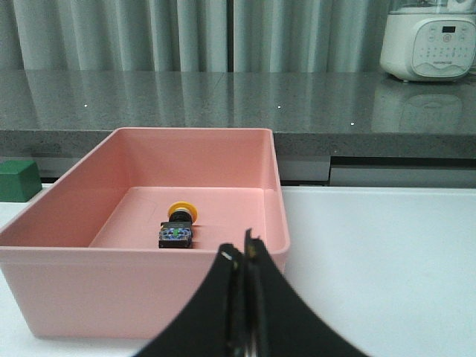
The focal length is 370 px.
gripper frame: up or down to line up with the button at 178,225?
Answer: Down.
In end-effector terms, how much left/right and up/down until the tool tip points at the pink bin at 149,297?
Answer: 75 mm to the left, 134 mm down.
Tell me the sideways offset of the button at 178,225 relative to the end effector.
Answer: 73 mm to the left.
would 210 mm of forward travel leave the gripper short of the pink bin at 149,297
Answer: No.
